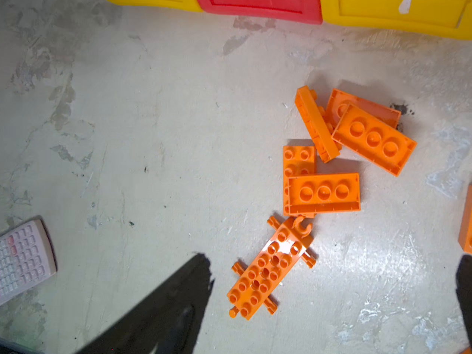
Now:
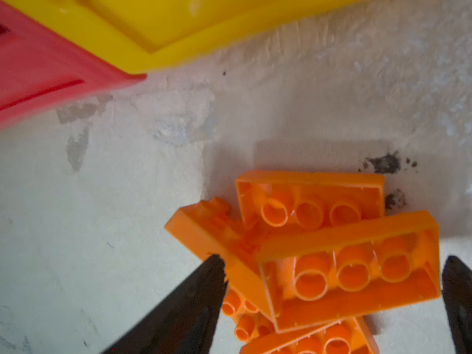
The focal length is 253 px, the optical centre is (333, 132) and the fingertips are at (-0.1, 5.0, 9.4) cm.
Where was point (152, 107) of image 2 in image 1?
[295, 40]
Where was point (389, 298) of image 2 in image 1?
[381, 161]
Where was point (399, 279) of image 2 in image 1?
[389, 157]
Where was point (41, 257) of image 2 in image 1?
[156, 97]
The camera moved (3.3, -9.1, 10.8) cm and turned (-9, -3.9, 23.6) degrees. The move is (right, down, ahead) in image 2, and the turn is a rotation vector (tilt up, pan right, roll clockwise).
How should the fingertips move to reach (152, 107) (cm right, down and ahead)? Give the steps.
Same point in image 1: (295, 40)
Lens distortion: small
Without the rotation = (295, 40) rotated by (9, 3.9, -23.6) degrees = (266, 16)
Shift in x = 266 - 152 = 114 px
Pixels from centre = 266 - 333 = -67 px
Depth = (focal length * move right - pixels from centre * move ahead) / shift = (253 * 3.3 - (-67) * 10.8) / 114 = (834.9 - (-723.6)) / 114 = 1558.5 / 114 = 13.7 cm
Right of the camera = (x - centre x) * depth / focal length = (152 - 333) * 13.7 / 253 = -9.8 cm
Down from the camera = (y - centre y) * depth / focal length = (107 - 132) * 13.7 / 253 = -1.4 cm
From the fingertips = (right, down, depth) - fingertips = (-9.8, -1.4, 13.7) - (-0.1, 5.0, 9.4) = (-9.7, -6.4, 4.3) cm
Between the fingers? no
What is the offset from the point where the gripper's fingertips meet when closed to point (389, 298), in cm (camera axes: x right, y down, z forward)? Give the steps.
Same point in image 1: (381, 161)
Lens distortion: small
Without the rotation = (381, 161) rotated by (9, 3.9, -23.6) degrees = (398, 97)
Shift in y = 97 - 298 = -201 px
Pixels from centre = 97 - 132 = -35 px
Depth = (focal length * move down - pixels from centre * move ahead) / shift = (253 * (-9.1) - (-35) * 10.8) / (-201) = (-2302.3 - (-378)) / (-201) = -1924.3 / (-201) = 9.6 cm
Right of the camera ~ 2.1 cm
Down from the camera ~ 5.9 cm
From the fingertips = (right, down, depth) - fingertips = (2.1, 5.9, 9.6) - (-0.1, 5.0, 9.4) = (2.2, 0.9, 0.2) cm
Between the fingers? maybe
